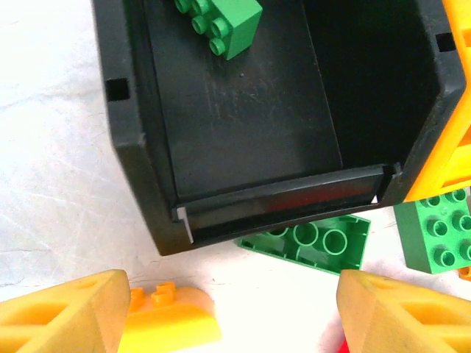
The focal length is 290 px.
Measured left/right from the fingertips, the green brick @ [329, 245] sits 5.2 centimeters to the right.
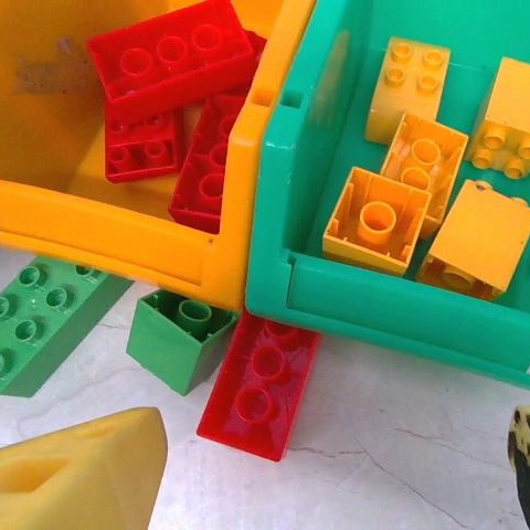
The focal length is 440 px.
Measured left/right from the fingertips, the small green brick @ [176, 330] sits 5.8 centimeters to the left.
